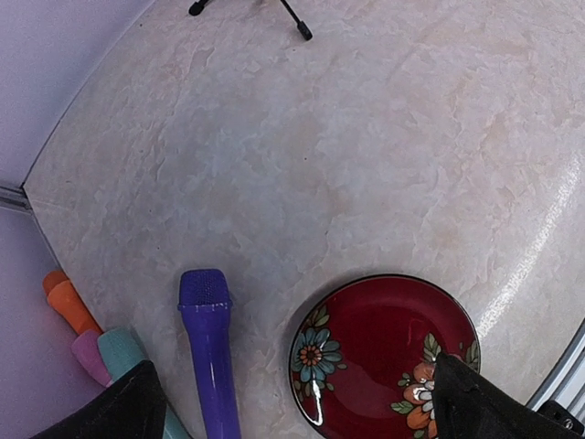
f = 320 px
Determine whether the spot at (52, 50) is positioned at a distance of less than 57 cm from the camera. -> Yes.
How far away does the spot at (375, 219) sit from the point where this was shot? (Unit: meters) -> 0.274 m.
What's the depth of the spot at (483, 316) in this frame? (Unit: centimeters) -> 23.6 cm.
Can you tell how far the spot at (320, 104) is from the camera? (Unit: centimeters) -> 30.4 cm.
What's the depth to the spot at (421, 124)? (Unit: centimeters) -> 27.7 cm.
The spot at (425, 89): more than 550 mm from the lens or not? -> No.
